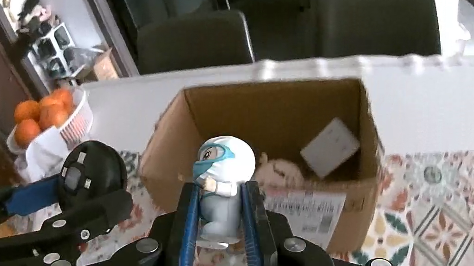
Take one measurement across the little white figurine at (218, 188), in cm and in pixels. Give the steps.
Real size ≈ 4.6 cm
Edge pixels: (207, 241), (231, 136)
Size in the image = √((231 − 207)² + (241 − 136)²) = 108 px
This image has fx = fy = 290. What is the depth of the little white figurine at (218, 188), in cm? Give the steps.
Depth = focal length × real size / size in the image = 290 × 4.6 / 108 = 12.4 cm
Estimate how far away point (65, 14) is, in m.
1.752
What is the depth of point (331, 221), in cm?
24.2
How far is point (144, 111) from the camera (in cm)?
66.7
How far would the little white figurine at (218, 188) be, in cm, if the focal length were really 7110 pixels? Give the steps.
Depth = focal length × real size / size in the image = 7110 × 4.6 / 108 = 302.8 cm
